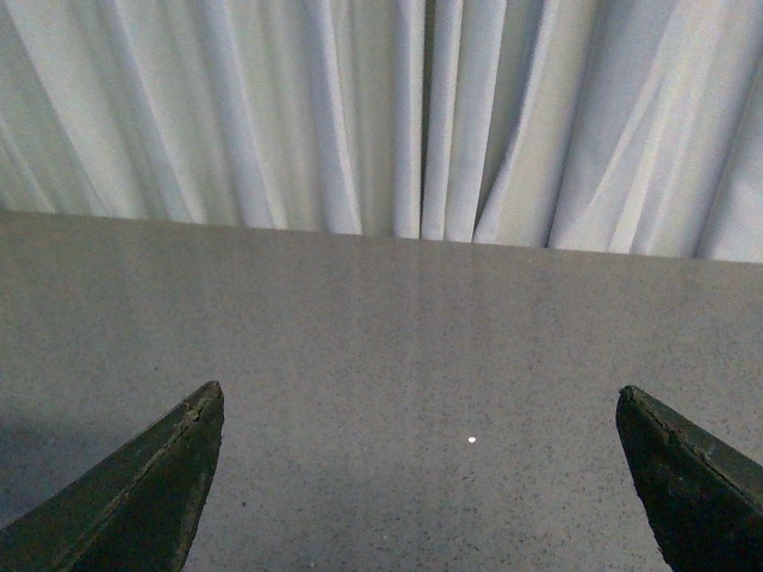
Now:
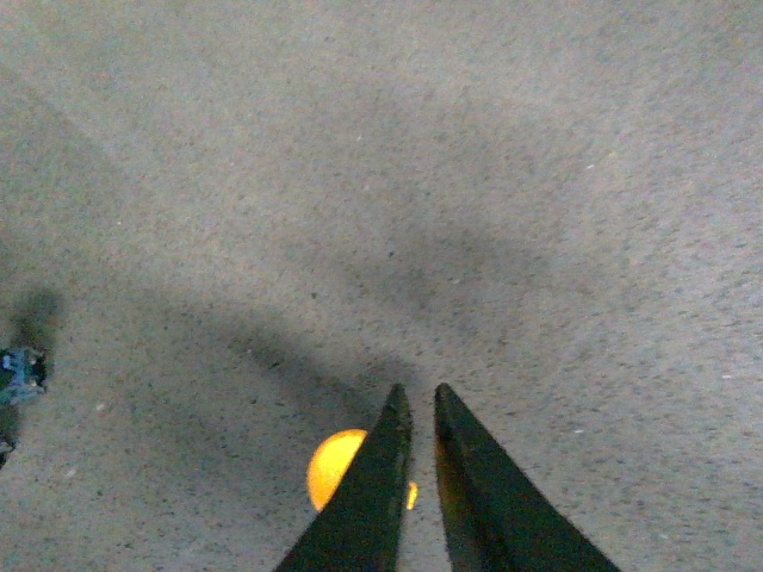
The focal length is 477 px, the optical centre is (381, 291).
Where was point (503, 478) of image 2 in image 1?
on the gripper
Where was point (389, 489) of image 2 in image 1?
on the gripper
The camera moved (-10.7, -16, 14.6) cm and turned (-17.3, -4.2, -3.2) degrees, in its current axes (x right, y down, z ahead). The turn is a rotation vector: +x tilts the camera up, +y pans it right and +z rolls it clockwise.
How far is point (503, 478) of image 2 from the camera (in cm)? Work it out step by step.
In image 1: it moves with the camera, so can't triangulate
Estimated depth ≈ 7.1 cm
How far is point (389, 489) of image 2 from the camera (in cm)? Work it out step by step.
In image 1: it moves with the camera, so can't triangulate
Estimated depth ≈ 6.8 cm
